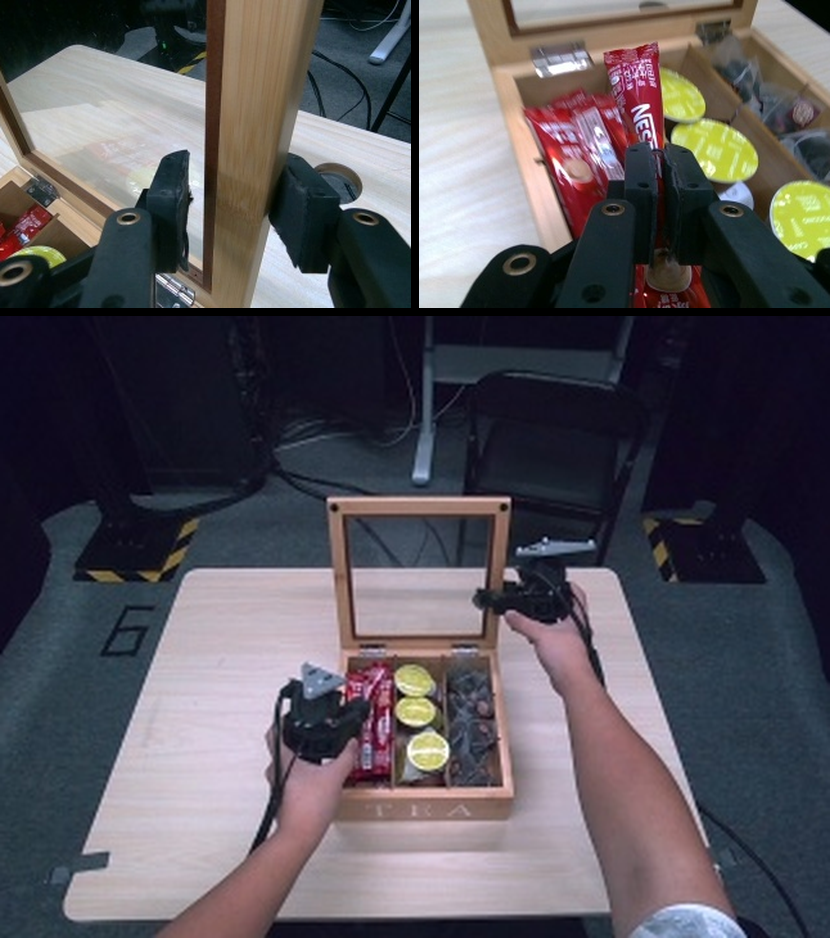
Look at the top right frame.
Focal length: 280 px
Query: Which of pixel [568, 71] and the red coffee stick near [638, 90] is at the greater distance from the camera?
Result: pixel [568, 71]
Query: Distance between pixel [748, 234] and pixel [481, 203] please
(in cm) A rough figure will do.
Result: 19 centimeters
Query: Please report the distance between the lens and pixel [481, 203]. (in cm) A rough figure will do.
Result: 20 centimeters
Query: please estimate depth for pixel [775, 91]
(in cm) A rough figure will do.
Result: 22 centimeters
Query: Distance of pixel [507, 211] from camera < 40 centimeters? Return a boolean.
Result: true
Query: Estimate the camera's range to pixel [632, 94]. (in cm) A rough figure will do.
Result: 11 centimeters
